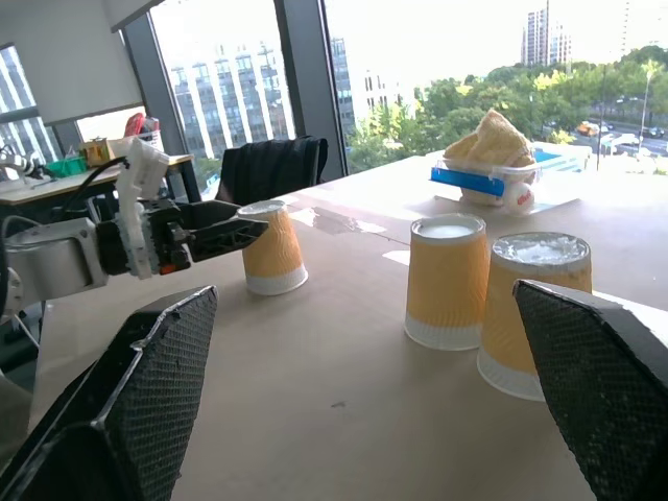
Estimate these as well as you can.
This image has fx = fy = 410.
Input: What distance is point x=253, y=411 from the camera at?
Output: 0.271 m
Input: camera distance: point x=109, y=235 less than point x=143, y=474? Yes or no?
Output: No
Input: closer one? point x=149, y=188 / point x=643, y=423
Output: Point x=643, y=423
Input: How far is point x=634, y=350 from me, looking through this camera?
Output: 0.064 m
Input: Give the depth of point x=557, y=167 relative to the camera.
Output: 0.508 m
Input: Length of the straight line joining point x=557, y=167 and point x=109, y=235?
Output: 0.505 m
